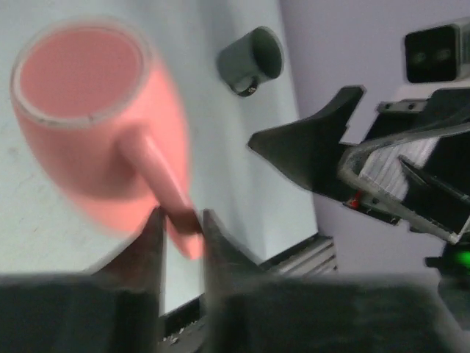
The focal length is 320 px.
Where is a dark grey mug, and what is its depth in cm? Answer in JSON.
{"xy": [249, 62], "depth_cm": 51.6}
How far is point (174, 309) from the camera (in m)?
0.49
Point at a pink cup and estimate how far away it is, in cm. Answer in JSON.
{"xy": [98, 107], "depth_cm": 11.4}
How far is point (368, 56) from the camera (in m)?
0.65
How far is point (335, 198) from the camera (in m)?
0.25
